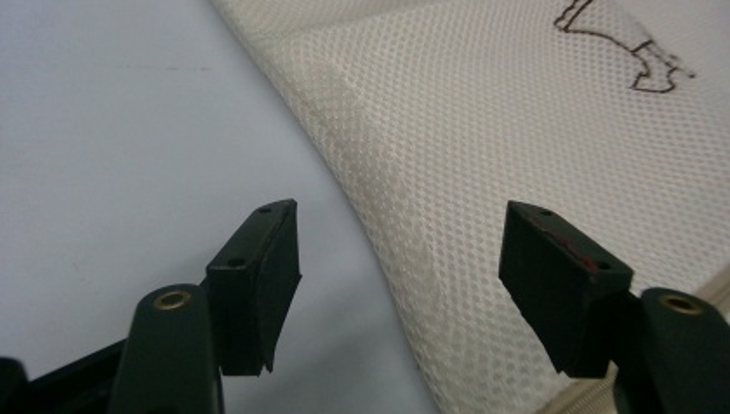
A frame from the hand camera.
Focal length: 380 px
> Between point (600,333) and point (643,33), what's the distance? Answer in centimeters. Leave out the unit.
24.7
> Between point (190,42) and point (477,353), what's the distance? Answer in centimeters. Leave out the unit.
18.5
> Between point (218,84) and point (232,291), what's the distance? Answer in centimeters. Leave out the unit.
13.2
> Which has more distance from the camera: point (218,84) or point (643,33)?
point (643,33)
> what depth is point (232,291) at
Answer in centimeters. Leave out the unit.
6.9
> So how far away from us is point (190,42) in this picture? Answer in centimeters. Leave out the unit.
18.0
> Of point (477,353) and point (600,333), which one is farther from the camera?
point (477,353)
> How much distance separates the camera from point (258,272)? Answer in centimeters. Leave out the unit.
7.1
